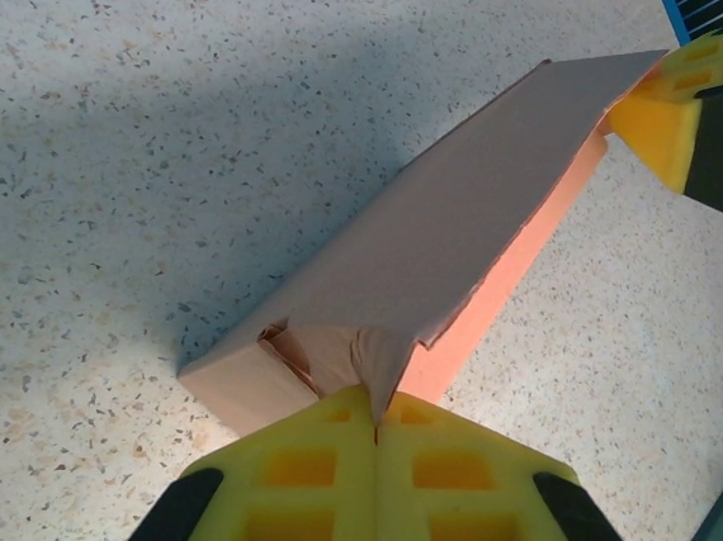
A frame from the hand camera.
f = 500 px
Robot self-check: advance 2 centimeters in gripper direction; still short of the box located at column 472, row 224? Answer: Yes
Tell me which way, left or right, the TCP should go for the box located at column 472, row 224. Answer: Right.
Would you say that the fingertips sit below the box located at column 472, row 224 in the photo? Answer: Yes.
